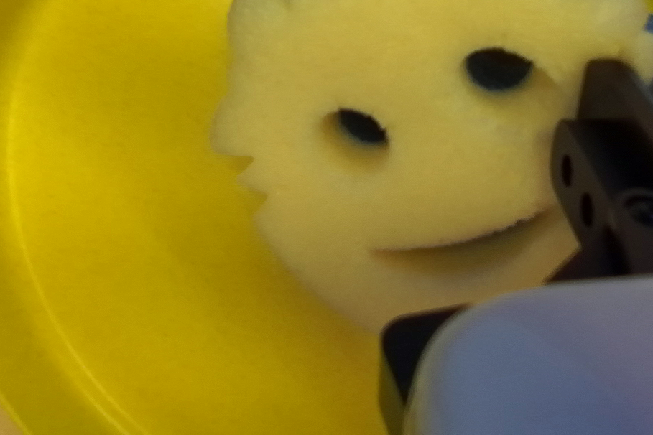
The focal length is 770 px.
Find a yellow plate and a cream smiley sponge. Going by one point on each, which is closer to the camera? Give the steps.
Yellow plate: pixel (183, 377), depth ≈ 26.0 cm
Cream smiley sponge: pixel (413, 44), depth ≈ 15.6 cm
Compare the depths: 15.6 < 26.0
Closer: cream smiley sponge
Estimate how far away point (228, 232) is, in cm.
24.0
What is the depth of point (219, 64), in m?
0.22
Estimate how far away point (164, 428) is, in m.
0.27
